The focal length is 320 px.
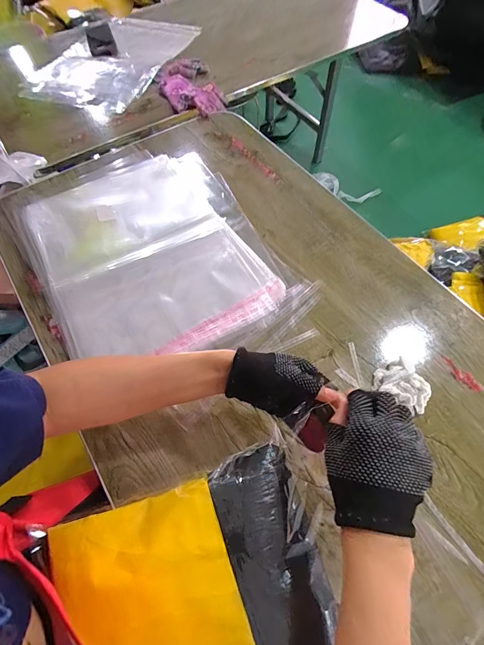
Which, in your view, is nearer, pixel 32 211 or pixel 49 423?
pixel 49 423

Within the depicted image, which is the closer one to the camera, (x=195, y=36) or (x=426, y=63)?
(x=195, y=36)

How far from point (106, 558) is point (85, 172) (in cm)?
73.2

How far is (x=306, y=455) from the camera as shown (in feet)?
1.390

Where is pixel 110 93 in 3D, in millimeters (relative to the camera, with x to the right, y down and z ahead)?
(-359, -624, 882)

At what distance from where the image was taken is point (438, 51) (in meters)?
1.519

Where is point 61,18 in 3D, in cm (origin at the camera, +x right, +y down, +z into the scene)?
(-104.2, -175.1, 186.4)

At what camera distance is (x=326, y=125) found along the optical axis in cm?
126.7

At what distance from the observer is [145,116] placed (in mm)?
809

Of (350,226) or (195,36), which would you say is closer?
(350,226)

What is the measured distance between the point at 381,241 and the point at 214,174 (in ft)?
1.185

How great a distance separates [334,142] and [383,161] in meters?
0.236

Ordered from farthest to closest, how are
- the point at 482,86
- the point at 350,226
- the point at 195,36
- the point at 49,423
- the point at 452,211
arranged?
the point at 482,86 → the point at 452,211 → the point at 195,36 → the point at 350,226 → the point at 49,423

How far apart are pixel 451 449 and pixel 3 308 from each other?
1202mm

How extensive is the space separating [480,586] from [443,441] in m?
0.152

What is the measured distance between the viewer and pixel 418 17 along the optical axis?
146.6 centimetres

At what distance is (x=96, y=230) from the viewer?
610 millimetres

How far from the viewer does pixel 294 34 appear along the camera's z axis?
0.921 metres

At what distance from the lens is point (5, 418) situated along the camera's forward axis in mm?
276

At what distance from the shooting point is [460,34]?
142.7cm

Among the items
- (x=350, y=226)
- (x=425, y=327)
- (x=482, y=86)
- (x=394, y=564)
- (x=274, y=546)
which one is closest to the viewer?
(x=394, y=564)

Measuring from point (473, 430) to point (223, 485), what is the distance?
1.134 feet

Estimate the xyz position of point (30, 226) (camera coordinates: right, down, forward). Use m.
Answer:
(-0.410, -0.187, 0.628)
